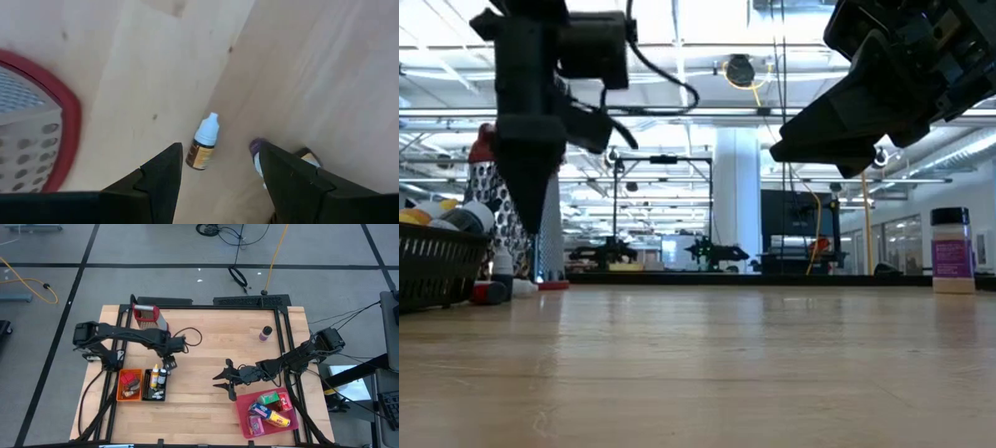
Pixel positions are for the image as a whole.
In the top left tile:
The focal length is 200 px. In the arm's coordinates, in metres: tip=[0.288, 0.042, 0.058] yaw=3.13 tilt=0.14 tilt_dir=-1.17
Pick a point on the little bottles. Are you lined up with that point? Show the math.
Little bottles: pixel (203, 145)
Spot straight below the gripper: (218, 125)
Gap right in the image ≈ -0.011 m
Gap up in the image ≈ -0.015 m
Image right, in the arm's axes = (cos(yaw), sin(yaw)) = (cos(3.13), sin(3.13)) = (-1.000, 0.012)
Image up, in the arm's axes = (-sin(yaw), cos(yaw)) = (-0.012, -1.000)
Move = gap right * image right + gap up * image up = -0.011 * (-1.000, 0.012) + (-0.015) * (-0.012, -1.000) = (0.011, 0.015) m
Goal = tip + move = (0.288, 0.042) + (0.011, 0.015) = (0.299, 0.057) m
Length of the move = sqrt(0.011^2 + 0.015^2) = 0.019 m
Lined up (within 0.02 m)? 0.019 < 0.02, so yes
